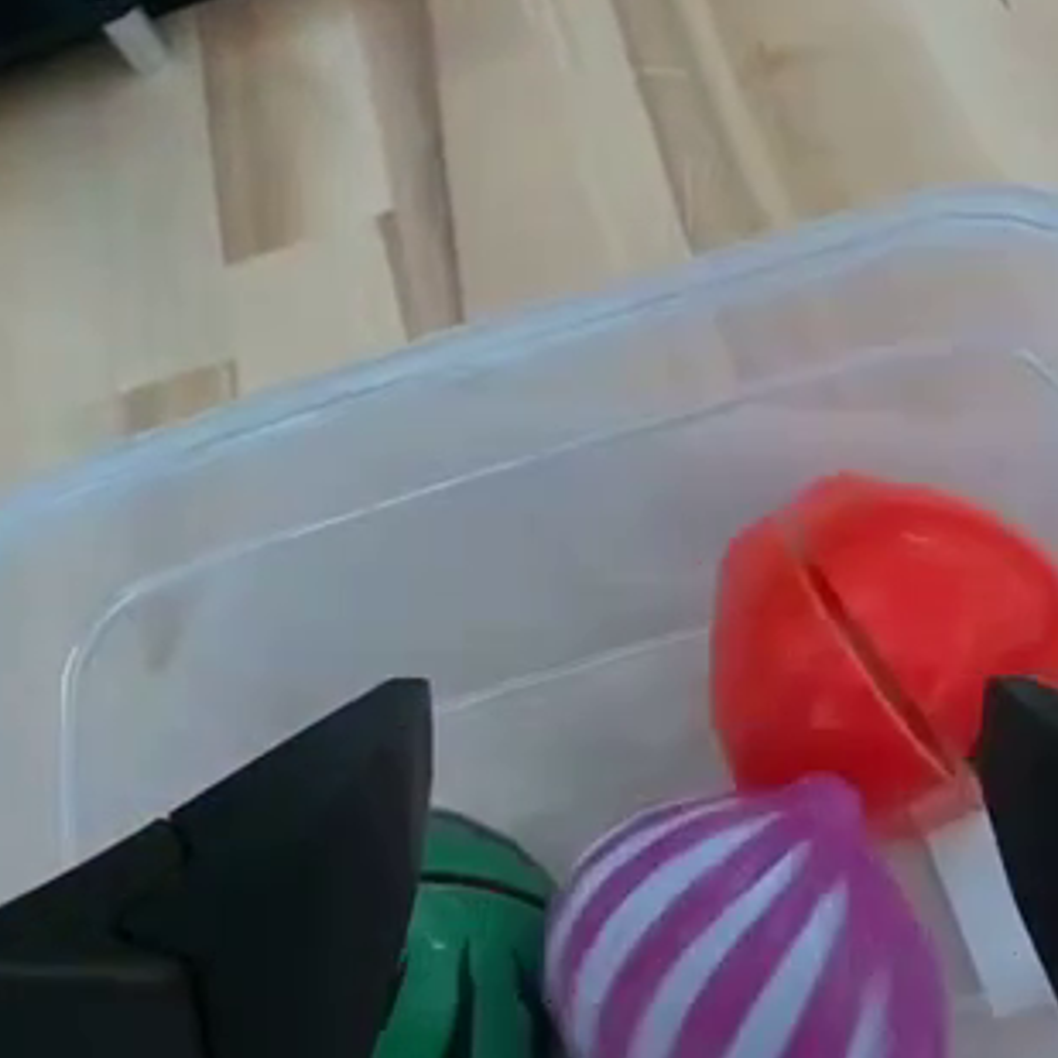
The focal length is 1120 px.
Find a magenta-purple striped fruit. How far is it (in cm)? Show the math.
Pixel: (744, 987)
Edge pixels: (549, 958), (933, 958)
Size in the image = 933 − 549 = 384 px
Physical size ≈ 5.1 cm
Depth = focal length × physical size ÷ size in the image = 1120 × 5.1 ÷ 384 = 14.9 cm
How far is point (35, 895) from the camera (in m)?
0.064
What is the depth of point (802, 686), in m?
0.165
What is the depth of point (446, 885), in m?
0.152
